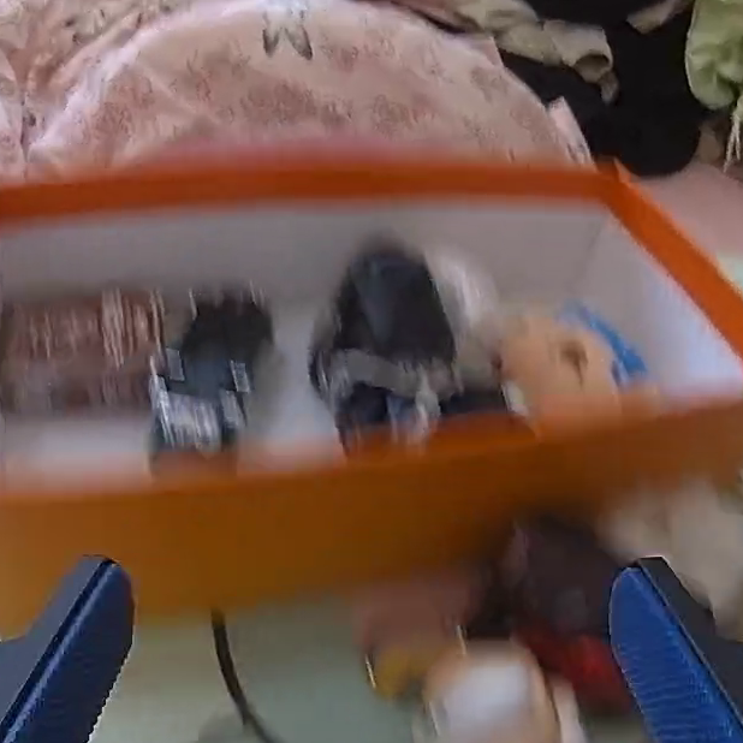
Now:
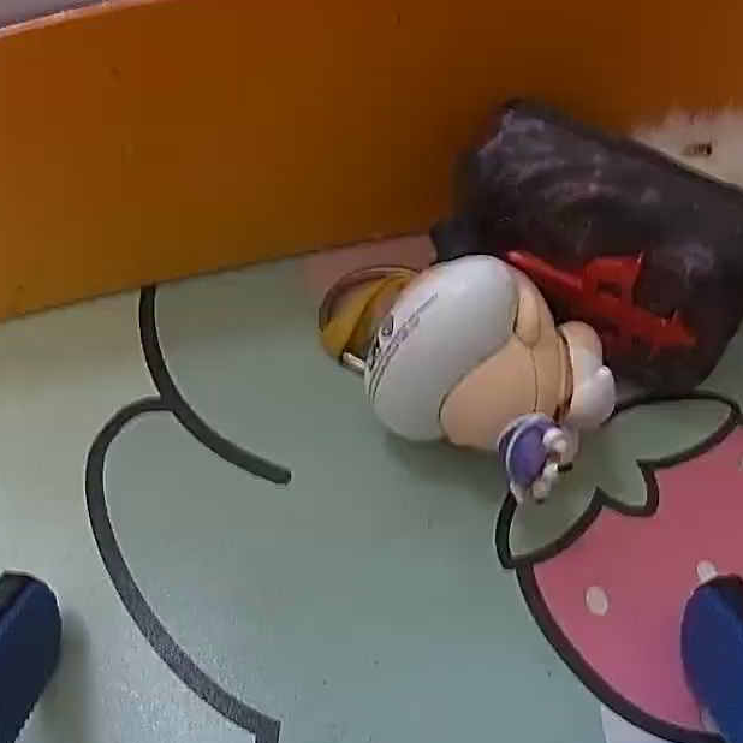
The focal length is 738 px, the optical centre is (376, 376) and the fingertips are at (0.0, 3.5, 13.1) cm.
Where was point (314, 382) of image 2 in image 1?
[363, 715]
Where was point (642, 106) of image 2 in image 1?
[616, 481]
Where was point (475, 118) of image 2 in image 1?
[492, 512]
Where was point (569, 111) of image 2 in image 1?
[560, 509]
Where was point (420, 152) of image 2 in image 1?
[442, 530]
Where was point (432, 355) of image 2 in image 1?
[471, 733]
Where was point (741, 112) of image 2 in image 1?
[691, 476]
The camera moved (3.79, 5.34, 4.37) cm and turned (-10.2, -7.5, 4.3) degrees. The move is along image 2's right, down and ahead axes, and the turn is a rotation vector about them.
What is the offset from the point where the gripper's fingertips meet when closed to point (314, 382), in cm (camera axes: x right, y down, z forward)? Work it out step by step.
Same point in image 1: (363, 715)
Lens distortion: too large to triangulate
Depth ≈ 14.5 cm
Right of the camera = (x - centre x) * depth / focal length = (314 - 376) * 14.5 / 738 = -1.2 cm
Down from the camera = (y - centre y) * depth / focal length = (382 - 376) * 14.5 / 738 = 0.1 cm
Offset = (right, down, depth) - fingertips = (-1.2, 0.1, 14.5) - (0.0, 3.5, 13.1) = (-1.2, -3.4, 1.4) cm
Would closing now pinch that exact spot? no
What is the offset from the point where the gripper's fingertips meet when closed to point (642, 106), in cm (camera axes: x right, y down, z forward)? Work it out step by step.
Same point in image 1: (616, 481)
Lens distortion: too large to triangulate
Depth ≈ 15.4 cm
Right of the camera ≈ 6.1 cm
Down from the camera ≈ -6.2 cm
Offset = (right, down, depth) - fingertips = (6.1, -6.2, 15.4) - (0.0, 3.5, 13.1) = (6.1, -9.7, 2.3) cm
Would closing now pinch that exact spot? no
